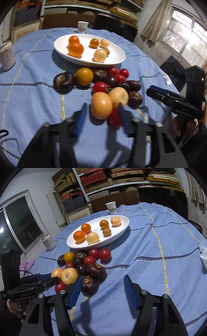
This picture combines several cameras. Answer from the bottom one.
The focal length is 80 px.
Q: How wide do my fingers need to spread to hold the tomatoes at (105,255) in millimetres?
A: 30
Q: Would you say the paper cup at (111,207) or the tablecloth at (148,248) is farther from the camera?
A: paper cup
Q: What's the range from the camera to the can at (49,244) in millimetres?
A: 377
